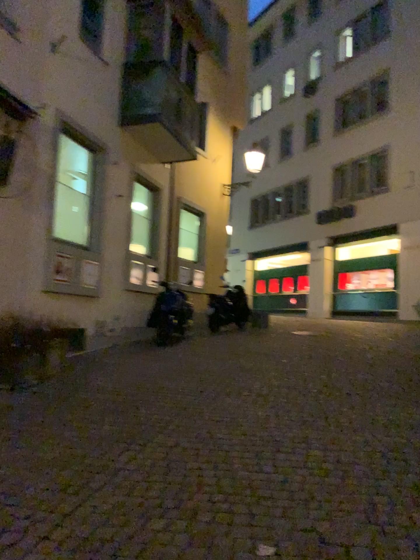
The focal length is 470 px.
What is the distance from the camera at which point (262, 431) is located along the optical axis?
3754 mm

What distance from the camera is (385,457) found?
316 centimetres

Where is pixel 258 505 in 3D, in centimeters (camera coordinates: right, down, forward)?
(27, 125, 252)

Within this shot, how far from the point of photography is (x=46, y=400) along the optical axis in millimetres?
4449

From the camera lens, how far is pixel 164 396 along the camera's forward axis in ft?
15.9

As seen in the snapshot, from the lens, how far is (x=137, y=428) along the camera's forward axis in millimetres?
3822

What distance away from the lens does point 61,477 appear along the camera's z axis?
2.89 meters

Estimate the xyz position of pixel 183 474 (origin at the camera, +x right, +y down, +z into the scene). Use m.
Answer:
(-0.16, 1.27, 2.94)

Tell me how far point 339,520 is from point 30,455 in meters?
2.06

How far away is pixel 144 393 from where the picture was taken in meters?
4.92

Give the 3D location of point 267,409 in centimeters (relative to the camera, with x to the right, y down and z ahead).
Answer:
(54, 126, 436)

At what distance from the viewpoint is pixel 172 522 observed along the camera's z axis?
2352mm

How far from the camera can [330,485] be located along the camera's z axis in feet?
8.99

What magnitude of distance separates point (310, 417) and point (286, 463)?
104 cm
